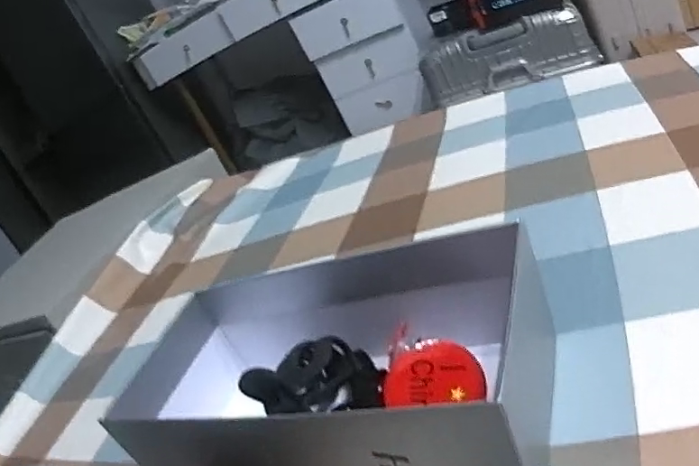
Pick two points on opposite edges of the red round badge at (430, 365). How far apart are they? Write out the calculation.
Actual span ≈ 3.7 cm
Opposite edges: (388, 369), (479, 362)
Apparent span = sqrt((479 - 388)^2 + (369 - 362)^2) = 91 px
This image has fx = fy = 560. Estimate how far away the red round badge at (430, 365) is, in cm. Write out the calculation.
Distance = focal length * actual span / apparent span = 560 * 3.7 / 91 = 22.8 cm
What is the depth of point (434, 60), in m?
1.322
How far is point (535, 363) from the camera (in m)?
0.181
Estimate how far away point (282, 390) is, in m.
0.242
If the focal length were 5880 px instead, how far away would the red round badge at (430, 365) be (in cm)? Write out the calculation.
Distance = focal length * actual span / apparent span = 5880 * 3.7 / 91 = 239.1 cm
